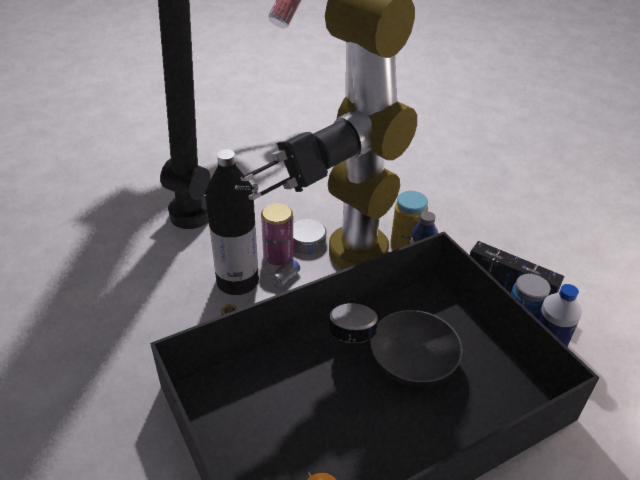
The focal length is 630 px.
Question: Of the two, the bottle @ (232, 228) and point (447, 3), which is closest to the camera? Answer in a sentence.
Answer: That's the bottle @ (232, 228).

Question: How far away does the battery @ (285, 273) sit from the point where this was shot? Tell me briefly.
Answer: Somewhere near 128 cm.

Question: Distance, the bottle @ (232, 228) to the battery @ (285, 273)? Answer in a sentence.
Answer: My estimate is 18 cm.

